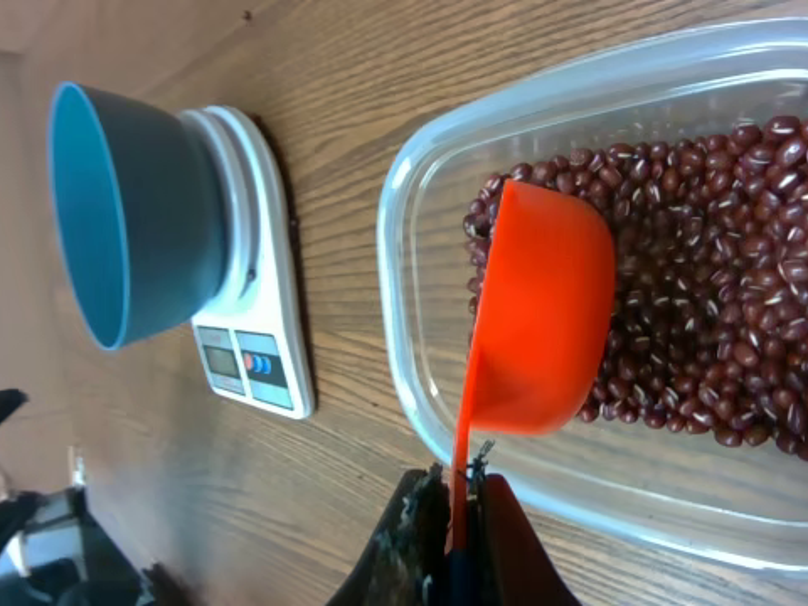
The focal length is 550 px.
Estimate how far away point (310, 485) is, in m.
0.402
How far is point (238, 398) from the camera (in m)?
0.434
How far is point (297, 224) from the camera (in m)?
0.363
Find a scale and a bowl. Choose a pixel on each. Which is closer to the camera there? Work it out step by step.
Scale: at (246, 325), depth ≈ 38.6 cm
Bowl: at (748, 507), depth ≈ 18.6 cm
Compare the depths: 18.6 < 38.6
Closer: bowl
